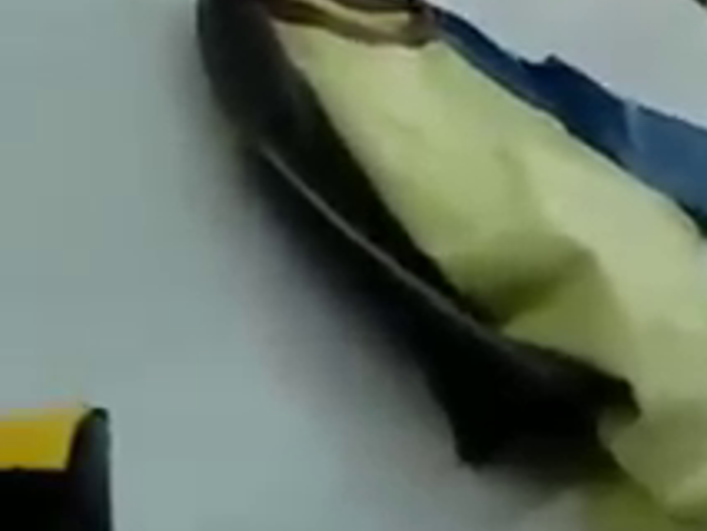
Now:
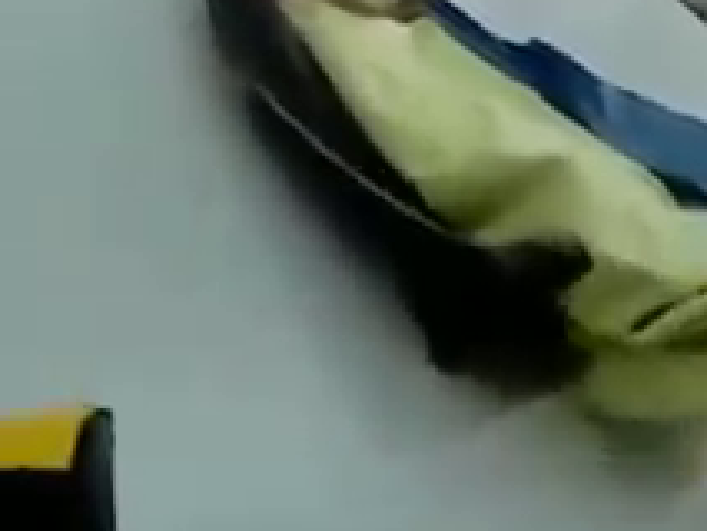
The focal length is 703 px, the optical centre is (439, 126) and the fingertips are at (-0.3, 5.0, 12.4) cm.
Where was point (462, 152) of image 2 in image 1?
[484, 216]
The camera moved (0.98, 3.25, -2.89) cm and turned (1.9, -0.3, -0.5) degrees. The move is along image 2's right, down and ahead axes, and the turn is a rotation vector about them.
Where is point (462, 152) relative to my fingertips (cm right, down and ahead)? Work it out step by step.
Match in image 1: (484, 216)
Lens distortion: small
With the camera's turn undone = (484, 216) rotated by (-1.9, 0.3, 0.5) degrees = (487, 240)
Shift in y = 240 - 152 = 88 px
Pixels from centre = 240 - 126 = 114 px
Depth = (focal length * move down - pixels from centre * move ahead) / shift = (703 * 3.25 - 114 * (-2.89)) / 88 = (2284.75 - (-329.46)) / 88 = 2614.21 / 88 = 29.7 cm
Right of the camera = (x - centre x) * depth / focal length = (462 - 439) * 29.7 / 703 = 1.0 cm
Down from the camera = (y - centre y) * depth / focal length = (152 - 126) * 29.7 / 703 = 1.1 cm
From the fingertips = (right, down, depth) - fingertips = (1.0, 1.1, 29.7) - (-0.3, 5.0, 12.4) = (1.3, -3.9, 17.3) cm
Would closing now pinch that exact spot? no
